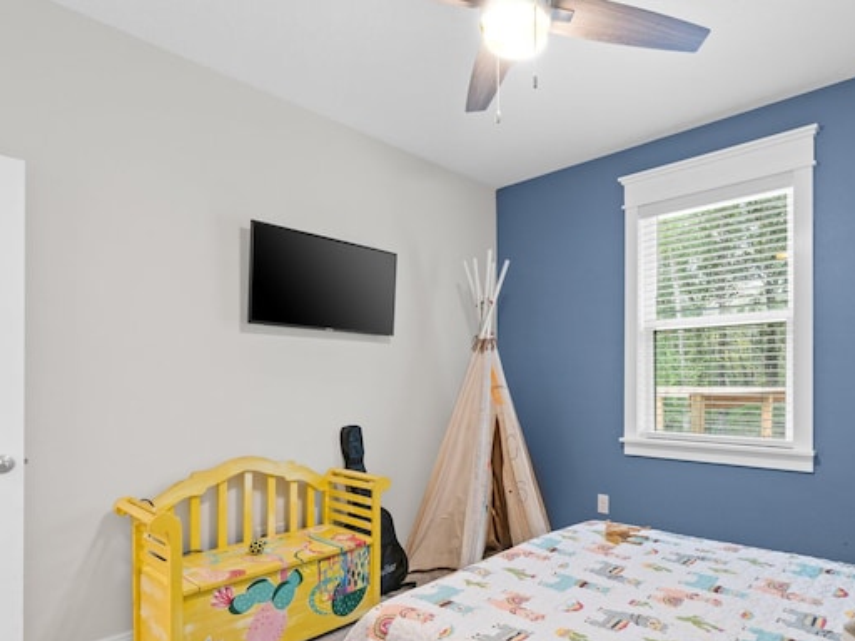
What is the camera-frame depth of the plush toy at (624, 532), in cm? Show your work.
Opposite edges: (605, 523), (643, 530)
Actual span across the view ≈ 15.8 cm
Span in the image = √((643 - 605)² + (530 - 523)²) = 39 px
Focal length ≈ 560 px
Distance = focal length · actual span / span in the image = 560 · 15.8 / 39 = 226.9 cm
